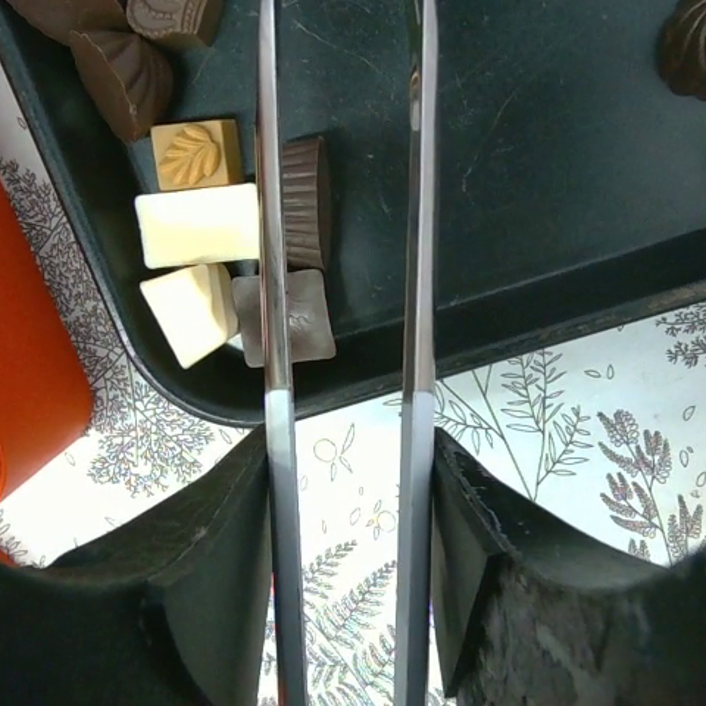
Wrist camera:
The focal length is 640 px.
How far are the tips of the gripper jaws from the black tray at pixel [615, 219]? Answer: 108 mm
